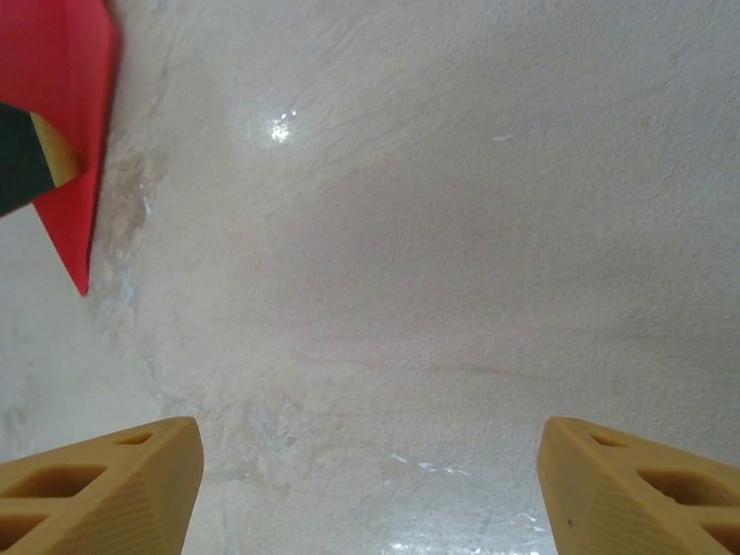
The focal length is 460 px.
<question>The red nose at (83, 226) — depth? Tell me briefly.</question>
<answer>From the viewpoint of this photo, the red nose at (83, 226) is 247 mm away.</answer>
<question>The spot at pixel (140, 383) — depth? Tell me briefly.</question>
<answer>From the viewpoint of this photo, the spot at pixel (140, 383) is 223 mm away.</answer>
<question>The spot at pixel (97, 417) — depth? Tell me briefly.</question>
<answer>From the viewpoint of this photo, the spot at pixel (97, 417) is 242 mm away.</answer>
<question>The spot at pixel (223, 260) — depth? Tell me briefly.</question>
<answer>From the viewpoint of this photo, the spot at pixel (223, 260) is 194 mm away.</answer>
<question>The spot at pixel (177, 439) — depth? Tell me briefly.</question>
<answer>From the viewpoint of this photo, the spot at pixel (177, 439) is 85 mm away.</answer>
